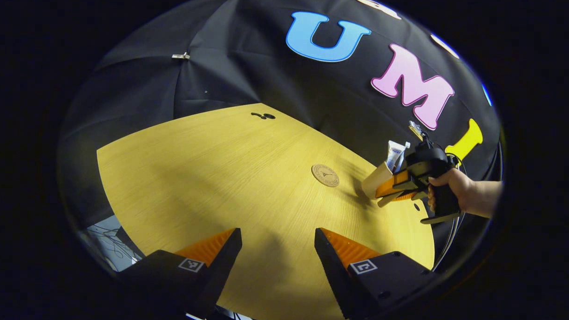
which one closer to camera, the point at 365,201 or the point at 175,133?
Comparing the point at 365,201 with the point at 175,133, the nearer to the camera is the point at 175,133.
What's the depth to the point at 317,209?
Seen from the camera, the point at 317,209 lies at a depth of 283 millimetres.
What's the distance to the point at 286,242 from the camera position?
The point at 286,242 has a depth from the camera of 195 millimetres.
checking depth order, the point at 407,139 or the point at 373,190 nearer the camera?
Checking the point at 407,139 against the point at 373,190, the one with less depth is the point at 373,190.
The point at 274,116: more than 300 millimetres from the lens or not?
yes
